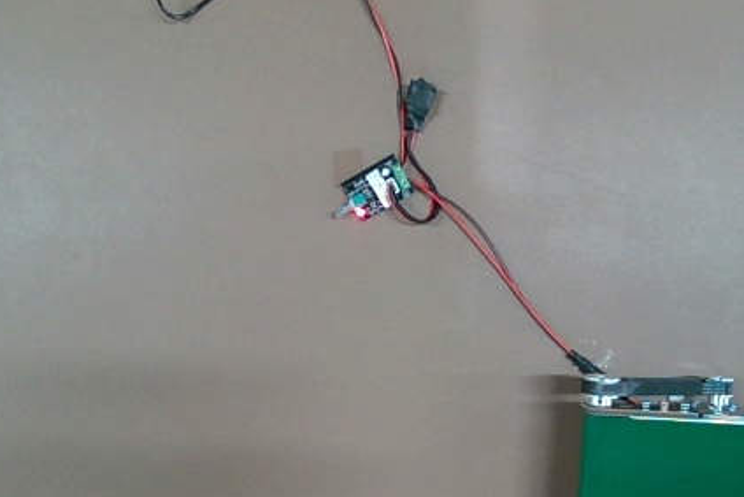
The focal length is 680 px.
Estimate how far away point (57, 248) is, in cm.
56.0
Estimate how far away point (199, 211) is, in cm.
55.4
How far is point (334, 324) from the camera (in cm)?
55.9
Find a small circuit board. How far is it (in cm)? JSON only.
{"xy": [372, 192], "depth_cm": 54.3}
